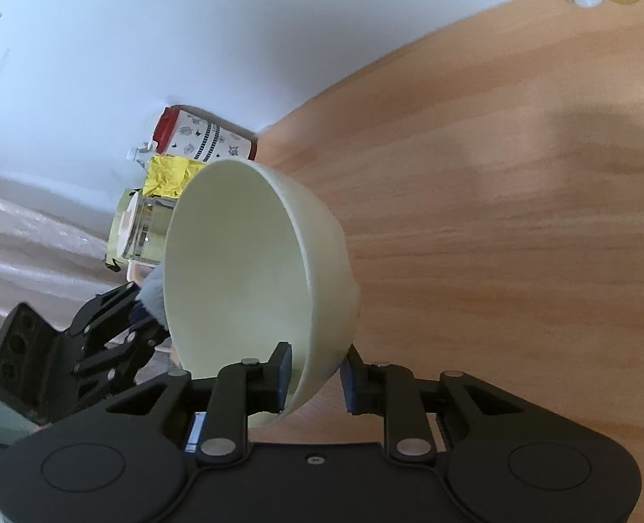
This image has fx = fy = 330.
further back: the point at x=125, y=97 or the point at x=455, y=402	The point at x=125, y=97.
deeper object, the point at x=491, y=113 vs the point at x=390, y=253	The point at x=390, y=253.
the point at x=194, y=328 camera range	0.17 metres.
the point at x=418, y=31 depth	0.30 metres.
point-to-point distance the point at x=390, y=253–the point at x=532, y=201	0.13 metres.
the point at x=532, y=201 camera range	0.19 metres.
